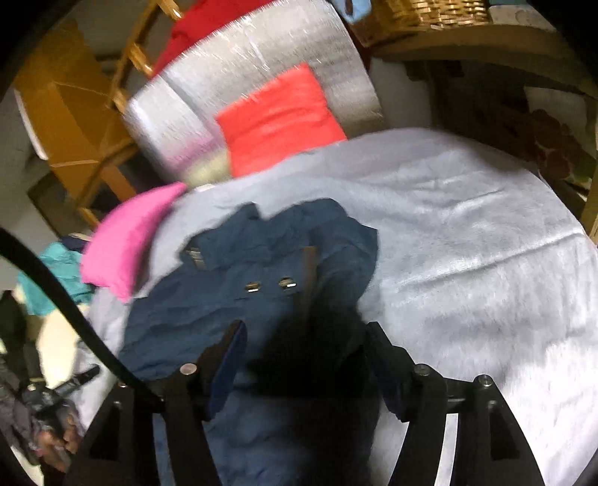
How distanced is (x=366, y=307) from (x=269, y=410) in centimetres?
13.4

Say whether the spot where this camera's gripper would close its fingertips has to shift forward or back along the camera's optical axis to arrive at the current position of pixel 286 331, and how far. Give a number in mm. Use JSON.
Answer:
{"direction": "forward", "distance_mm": 75}

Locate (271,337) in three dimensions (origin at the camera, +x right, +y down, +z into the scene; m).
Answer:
(-0.028, 0.069, 0.206)

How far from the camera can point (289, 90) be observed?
24.08 inches

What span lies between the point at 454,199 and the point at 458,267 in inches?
4.50

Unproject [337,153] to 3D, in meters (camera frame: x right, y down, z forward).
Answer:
(0.084, -0.264, 0.504)

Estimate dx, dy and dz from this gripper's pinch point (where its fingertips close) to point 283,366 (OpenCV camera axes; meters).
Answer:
(-0.018, 0.053, 0.059)

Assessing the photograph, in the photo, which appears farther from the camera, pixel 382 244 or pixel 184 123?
pixel 184 123

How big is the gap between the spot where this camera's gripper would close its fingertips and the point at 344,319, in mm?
64

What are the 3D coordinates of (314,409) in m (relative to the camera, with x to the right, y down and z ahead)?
(0.009, 0.115, 0.156)

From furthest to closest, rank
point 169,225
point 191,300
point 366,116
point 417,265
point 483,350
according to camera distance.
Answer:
point 366,116 → point 169,225 → point 191,300 → point 417,265 → point 483,350

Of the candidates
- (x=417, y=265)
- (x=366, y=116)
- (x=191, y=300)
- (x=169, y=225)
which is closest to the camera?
(x=417, y=265)

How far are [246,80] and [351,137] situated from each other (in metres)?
0.47

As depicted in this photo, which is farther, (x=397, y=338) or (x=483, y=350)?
(x=397, y=338)

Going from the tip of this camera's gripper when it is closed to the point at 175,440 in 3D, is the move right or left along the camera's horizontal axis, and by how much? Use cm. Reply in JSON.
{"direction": "left", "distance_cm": 3.6}

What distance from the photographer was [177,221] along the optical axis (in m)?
0.58

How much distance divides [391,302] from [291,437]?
15.3 cm

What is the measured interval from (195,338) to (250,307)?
0.07 m

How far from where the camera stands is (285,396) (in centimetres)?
17.3

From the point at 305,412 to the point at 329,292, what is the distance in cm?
10.5

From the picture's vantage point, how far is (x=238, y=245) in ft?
1.14

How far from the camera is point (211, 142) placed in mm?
820

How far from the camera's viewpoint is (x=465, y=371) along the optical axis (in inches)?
5.23

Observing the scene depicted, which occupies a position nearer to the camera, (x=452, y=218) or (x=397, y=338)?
(x=397, y=338)

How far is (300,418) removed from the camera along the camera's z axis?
0.15 m

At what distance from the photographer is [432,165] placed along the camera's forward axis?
1.021ft

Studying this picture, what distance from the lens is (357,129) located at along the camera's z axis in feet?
2.53
